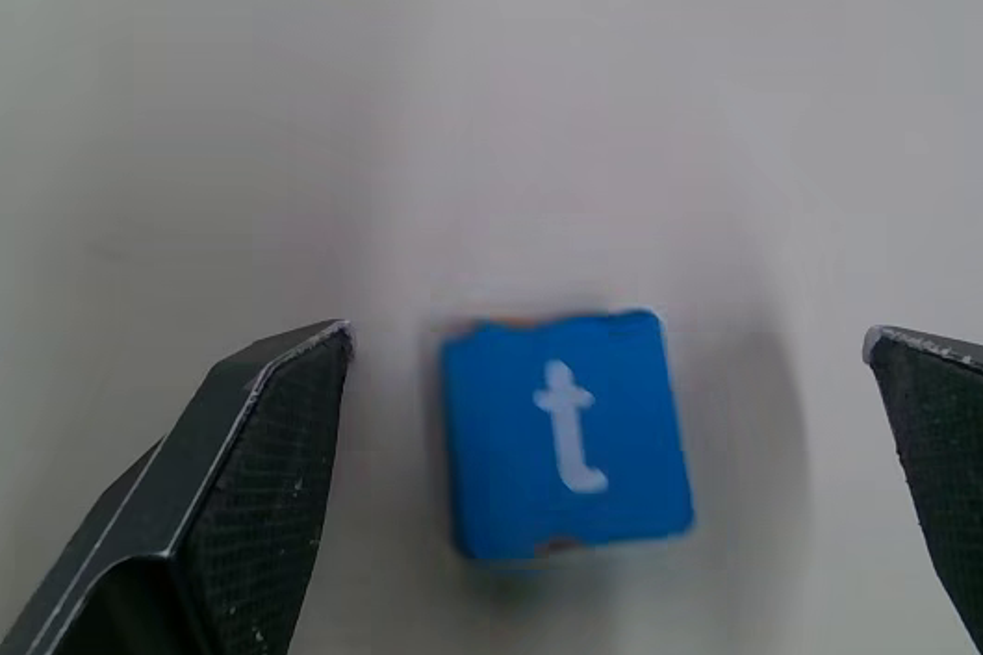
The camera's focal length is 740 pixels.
(1) Determine whether the blue block is wider than 0.01 m.
Solution: yes
